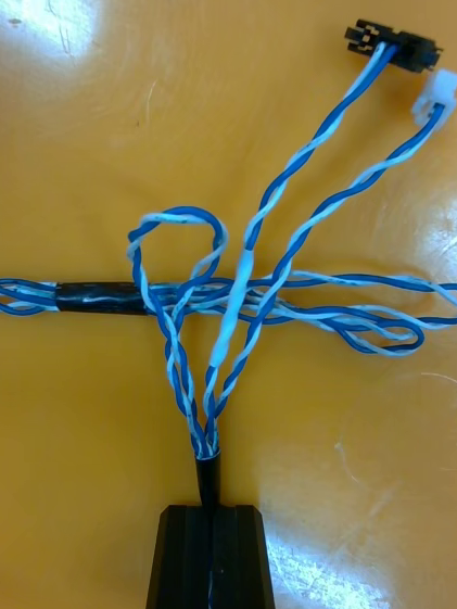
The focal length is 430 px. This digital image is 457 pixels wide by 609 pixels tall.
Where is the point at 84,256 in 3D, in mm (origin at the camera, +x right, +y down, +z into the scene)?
(-29, -9, 84)

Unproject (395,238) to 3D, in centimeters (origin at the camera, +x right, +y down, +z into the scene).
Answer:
(3.2, -1.3, 8.4)

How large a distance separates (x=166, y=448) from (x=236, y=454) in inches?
0.62

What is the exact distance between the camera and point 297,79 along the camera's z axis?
7.6 centimetres

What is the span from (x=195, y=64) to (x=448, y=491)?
0.105 metres

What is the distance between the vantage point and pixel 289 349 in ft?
0.292

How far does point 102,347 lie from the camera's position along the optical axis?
0.089 meters

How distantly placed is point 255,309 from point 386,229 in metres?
0.030

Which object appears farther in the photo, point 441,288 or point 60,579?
point 60,579

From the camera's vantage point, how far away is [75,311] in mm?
83

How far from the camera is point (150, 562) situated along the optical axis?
0.344 ft

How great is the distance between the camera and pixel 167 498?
100mm

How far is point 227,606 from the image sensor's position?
76mm

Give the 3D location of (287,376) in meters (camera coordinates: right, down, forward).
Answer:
(0.012, 0.015, 0.091)

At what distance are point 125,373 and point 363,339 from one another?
0.164ft

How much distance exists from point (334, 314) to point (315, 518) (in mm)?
53

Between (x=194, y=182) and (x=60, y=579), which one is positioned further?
(x=60, y=579)

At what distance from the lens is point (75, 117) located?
0.077 meters

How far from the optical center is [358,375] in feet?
0.299
